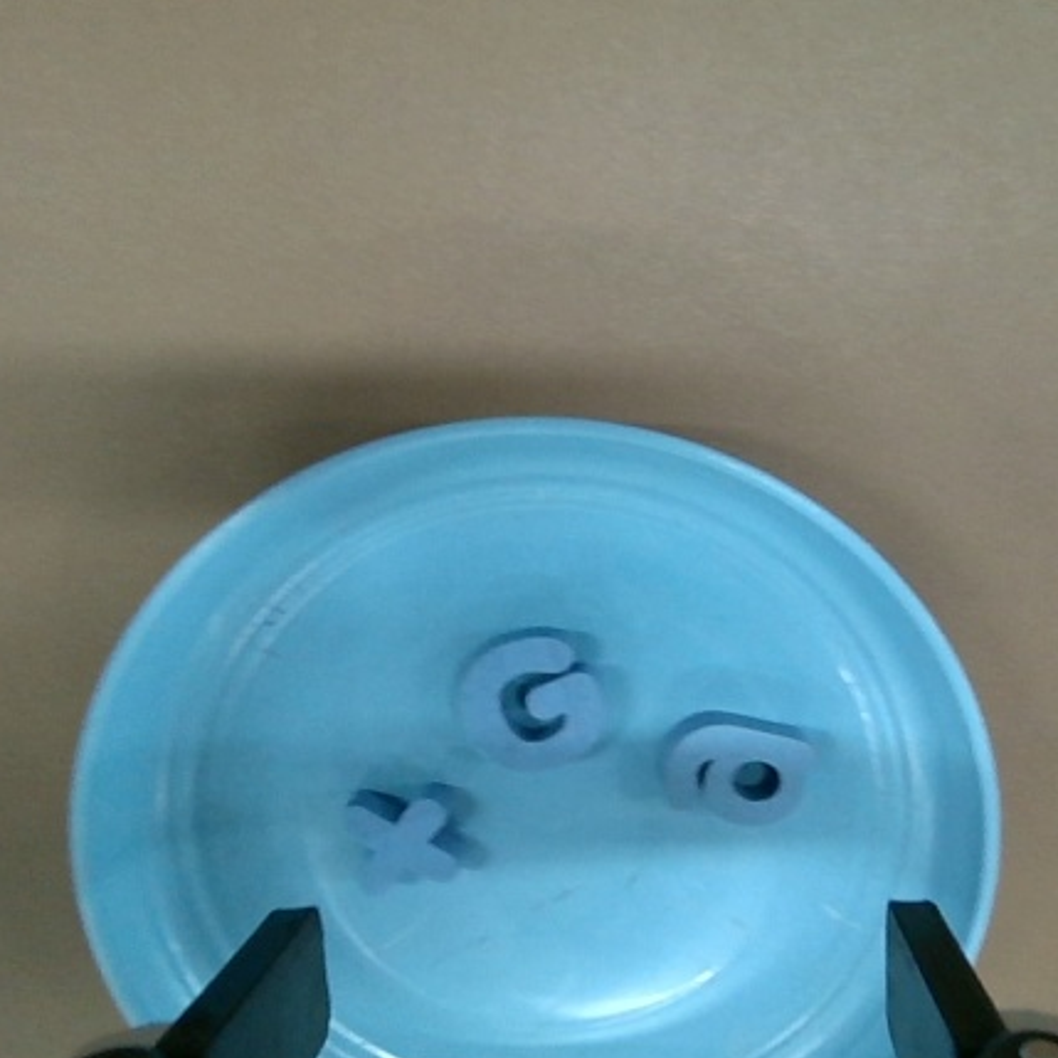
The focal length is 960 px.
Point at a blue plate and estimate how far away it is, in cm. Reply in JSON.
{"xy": [247, 676], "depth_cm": 20.4}
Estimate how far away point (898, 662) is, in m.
0.206
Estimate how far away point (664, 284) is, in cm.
19.7
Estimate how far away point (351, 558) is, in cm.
20.0
